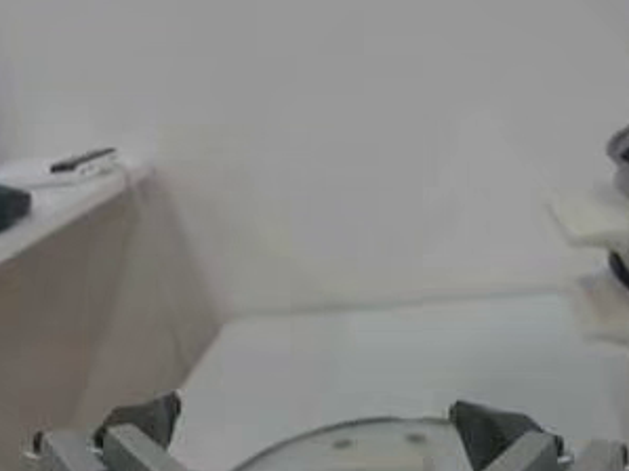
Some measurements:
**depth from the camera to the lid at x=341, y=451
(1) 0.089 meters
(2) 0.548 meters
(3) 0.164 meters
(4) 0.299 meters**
2

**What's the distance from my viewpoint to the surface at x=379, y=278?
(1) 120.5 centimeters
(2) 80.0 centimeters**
2

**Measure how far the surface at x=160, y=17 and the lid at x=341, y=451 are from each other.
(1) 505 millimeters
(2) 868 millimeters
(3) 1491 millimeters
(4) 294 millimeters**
1

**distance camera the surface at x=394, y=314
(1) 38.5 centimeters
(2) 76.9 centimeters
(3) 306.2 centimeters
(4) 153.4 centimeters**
2

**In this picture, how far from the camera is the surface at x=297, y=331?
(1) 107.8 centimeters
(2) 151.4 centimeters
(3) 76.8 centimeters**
3

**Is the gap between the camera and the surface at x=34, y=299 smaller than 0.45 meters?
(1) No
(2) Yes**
1

